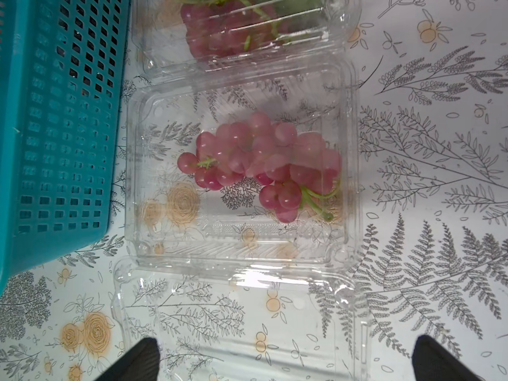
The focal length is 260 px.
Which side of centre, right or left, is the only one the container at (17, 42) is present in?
Left
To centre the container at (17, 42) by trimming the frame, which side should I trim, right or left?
Right
